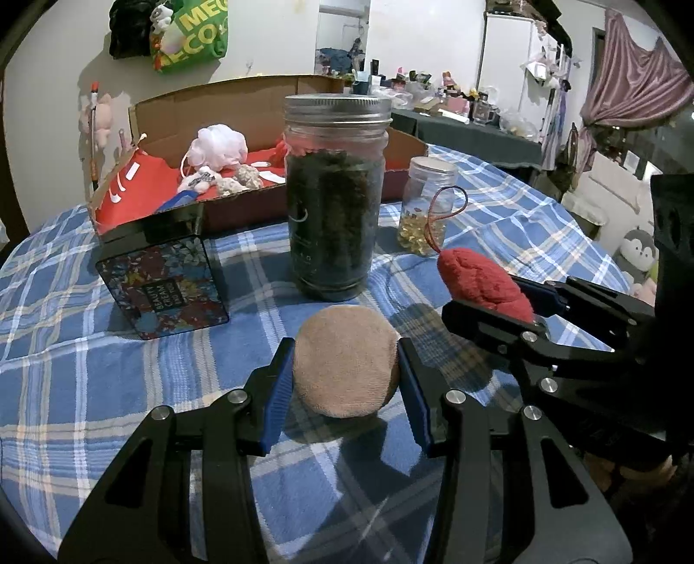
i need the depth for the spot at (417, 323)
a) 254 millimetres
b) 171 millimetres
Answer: b
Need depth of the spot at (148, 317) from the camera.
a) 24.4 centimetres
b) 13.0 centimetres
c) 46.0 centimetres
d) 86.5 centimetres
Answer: b
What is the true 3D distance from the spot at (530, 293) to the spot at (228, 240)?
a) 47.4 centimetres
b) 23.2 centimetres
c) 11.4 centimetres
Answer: b
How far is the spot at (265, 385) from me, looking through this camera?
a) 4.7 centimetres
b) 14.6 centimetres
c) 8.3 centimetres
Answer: c
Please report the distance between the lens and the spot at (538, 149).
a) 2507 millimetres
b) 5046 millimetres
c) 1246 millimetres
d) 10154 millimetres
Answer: c
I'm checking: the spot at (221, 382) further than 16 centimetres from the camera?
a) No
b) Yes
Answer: a
